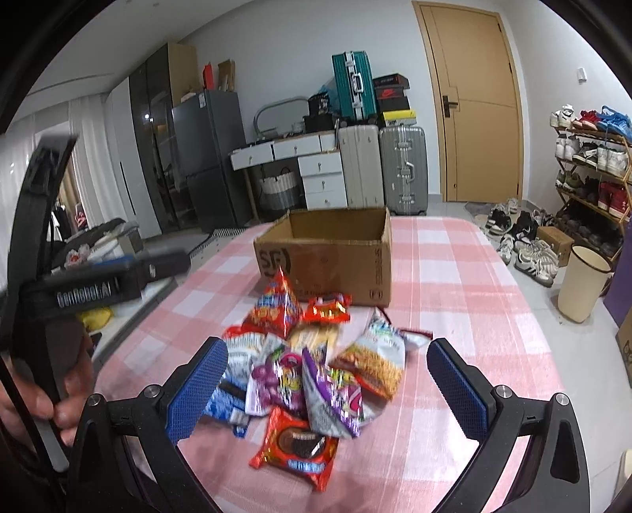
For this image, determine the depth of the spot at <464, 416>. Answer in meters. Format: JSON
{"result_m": 0.063}

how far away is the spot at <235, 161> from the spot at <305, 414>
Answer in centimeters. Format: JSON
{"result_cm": 215.9}

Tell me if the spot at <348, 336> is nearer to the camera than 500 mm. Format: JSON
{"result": true}

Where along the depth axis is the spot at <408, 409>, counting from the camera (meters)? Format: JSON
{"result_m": 0.198}

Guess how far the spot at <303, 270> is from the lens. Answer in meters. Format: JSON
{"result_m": 0.330}

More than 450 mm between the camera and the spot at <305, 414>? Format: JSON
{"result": false}

